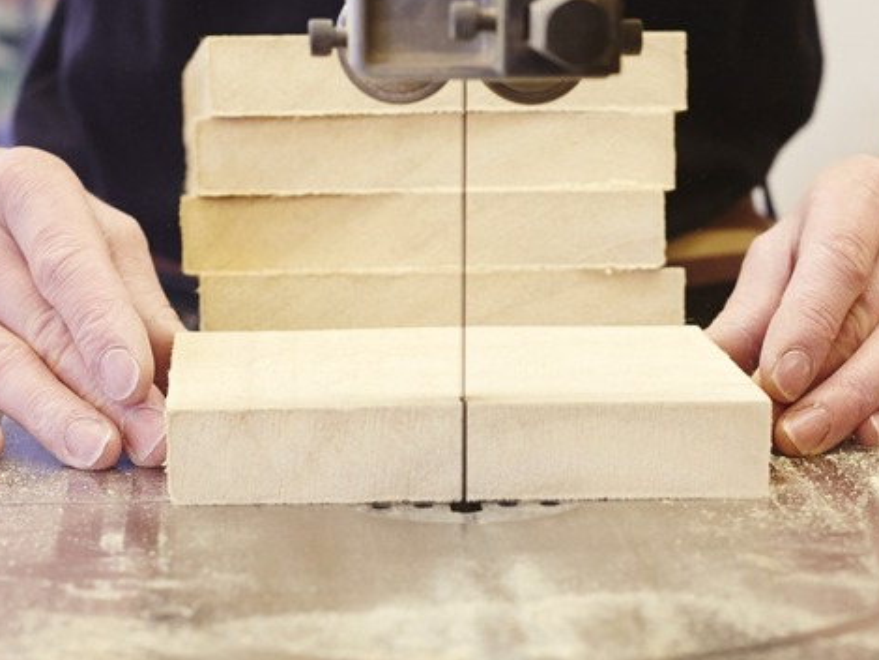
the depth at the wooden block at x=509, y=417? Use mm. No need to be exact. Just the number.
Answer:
687
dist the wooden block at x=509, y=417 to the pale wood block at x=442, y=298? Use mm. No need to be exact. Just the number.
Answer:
146
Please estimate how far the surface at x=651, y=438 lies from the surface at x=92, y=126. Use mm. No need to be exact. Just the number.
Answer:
339
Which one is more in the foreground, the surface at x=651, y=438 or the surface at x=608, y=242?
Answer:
surface at x=651, y=438
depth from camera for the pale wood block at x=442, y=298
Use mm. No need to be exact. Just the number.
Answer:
828
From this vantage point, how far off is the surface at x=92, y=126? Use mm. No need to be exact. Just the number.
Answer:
946
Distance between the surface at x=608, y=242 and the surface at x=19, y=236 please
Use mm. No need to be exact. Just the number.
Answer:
203
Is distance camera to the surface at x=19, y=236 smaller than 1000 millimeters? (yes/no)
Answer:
Yes.
